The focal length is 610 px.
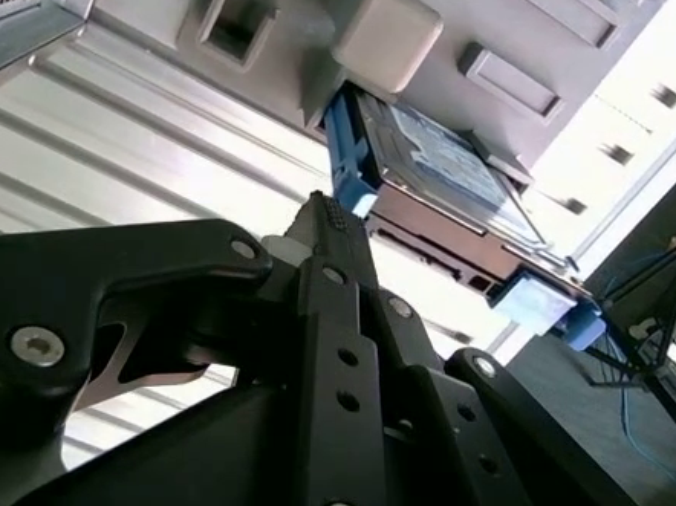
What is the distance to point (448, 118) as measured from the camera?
0.357 metres

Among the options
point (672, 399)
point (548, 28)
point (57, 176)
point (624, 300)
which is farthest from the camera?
point (624, 300)

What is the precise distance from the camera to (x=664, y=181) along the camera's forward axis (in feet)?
1.301

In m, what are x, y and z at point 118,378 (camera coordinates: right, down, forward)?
(-0.037, 0.021, 0.099)

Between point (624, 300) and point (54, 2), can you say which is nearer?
point (54, 2)

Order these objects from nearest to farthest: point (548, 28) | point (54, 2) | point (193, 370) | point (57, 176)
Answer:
point (193, 370) < point (54, 2) < point (548, 28) < point (57, 176)

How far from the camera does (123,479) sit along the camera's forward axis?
0.063m

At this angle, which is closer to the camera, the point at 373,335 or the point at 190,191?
the point at 373,335

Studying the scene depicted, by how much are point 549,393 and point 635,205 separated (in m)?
1.317

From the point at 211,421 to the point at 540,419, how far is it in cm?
6.3

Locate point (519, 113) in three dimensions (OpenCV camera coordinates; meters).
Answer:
(0.103, -0.079, 0.358)

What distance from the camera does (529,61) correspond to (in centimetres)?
34.4

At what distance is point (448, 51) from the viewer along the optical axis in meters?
0.339

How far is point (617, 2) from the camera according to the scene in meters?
0.333

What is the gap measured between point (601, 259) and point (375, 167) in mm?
258

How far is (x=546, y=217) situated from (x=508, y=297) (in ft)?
0.603

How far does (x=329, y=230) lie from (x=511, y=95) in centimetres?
23.6

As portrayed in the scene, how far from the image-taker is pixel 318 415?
78 mm

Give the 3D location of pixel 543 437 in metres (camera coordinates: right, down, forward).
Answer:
(0.035, 0.032, 0.106)

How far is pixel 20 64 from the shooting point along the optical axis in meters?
0.238

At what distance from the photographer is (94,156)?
360 mm

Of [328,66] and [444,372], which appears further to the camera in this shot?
[328,66]

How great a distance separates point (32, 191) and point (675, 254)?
1.248 metres
